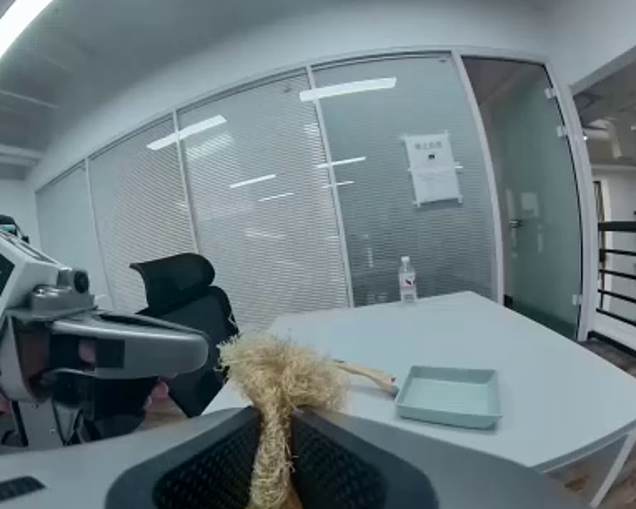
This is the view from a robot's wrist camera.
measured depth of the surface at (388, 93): 150 centimetres
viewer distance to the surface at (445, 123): 148 centimetres
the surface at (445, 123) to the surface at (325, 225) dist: 101 centimetres
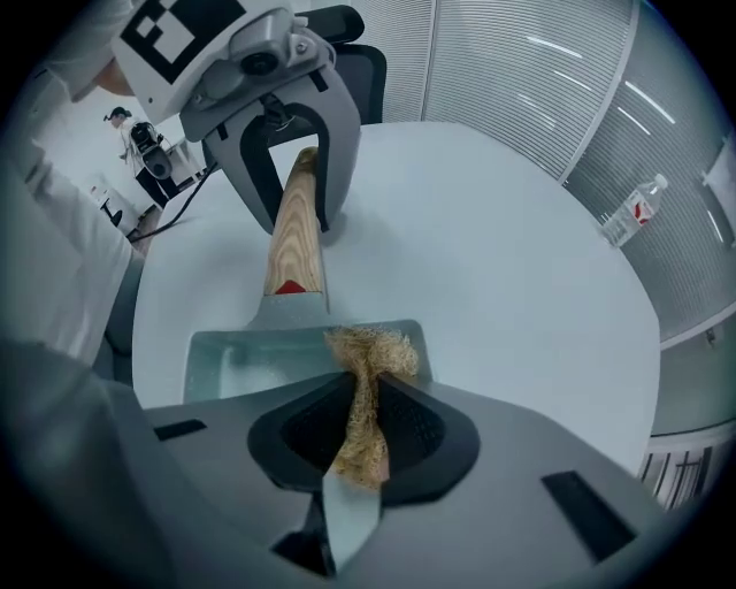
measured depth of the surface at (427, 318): 14 centimetres
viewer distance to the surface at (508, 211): 20 centimetres
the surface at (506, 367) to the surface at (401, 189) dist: 23 centimetres
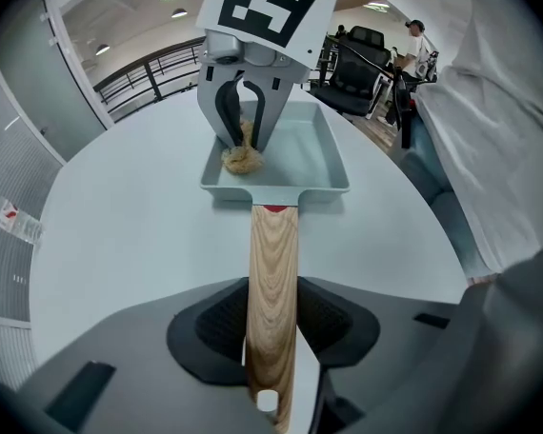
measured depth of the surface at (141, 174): 18 centimetres
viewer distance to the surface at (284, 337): 8 centimetres
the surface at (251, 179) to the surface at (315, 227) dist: 10 centimetres
